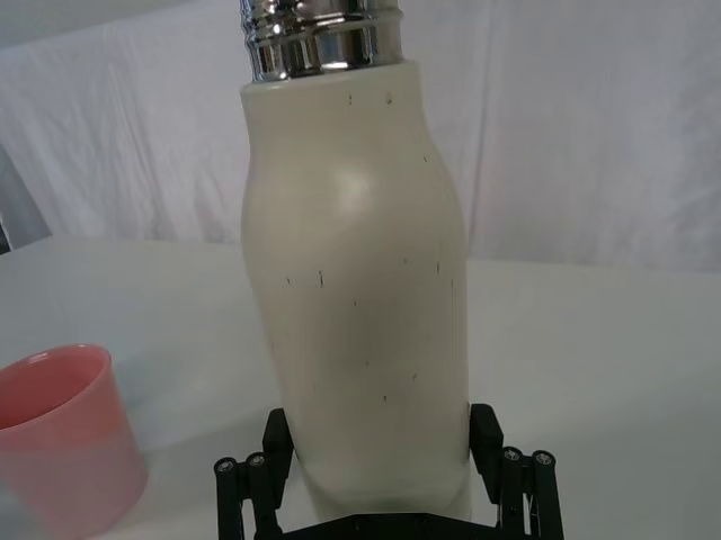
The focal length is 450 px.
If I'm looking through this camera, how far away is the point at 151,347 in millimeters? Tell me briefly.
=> I'd say 403 millimetres.
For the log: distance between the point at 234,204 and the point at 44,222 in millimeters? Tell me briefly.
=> I get 493 millimetres.
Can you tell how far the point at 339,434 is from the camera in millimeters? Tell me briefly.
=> Close to 131 millimetres.
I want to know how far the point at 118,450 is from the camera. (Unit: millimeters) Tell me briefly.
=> It's roughly 232 millimetres from the lens.
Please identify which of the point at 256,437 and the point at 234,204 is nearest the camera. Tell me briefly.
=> That's the point at 256,437.
